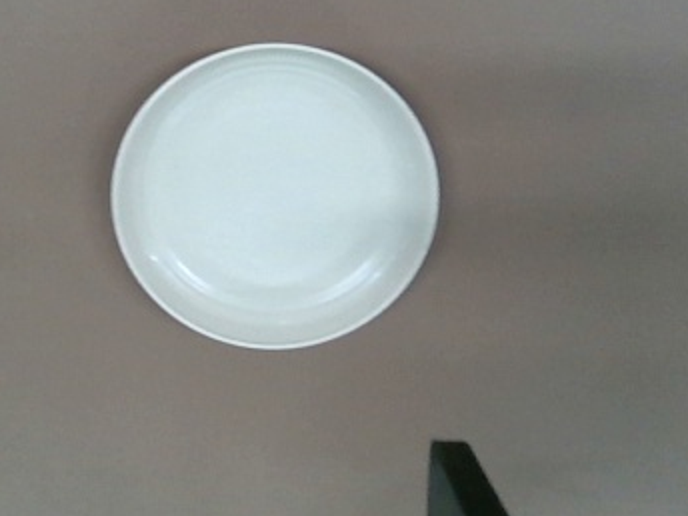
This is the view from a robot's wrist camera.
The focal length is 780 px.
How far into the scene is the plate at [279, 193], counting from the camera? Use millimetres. 491
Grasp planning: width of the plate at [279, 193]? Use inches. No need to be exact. 8
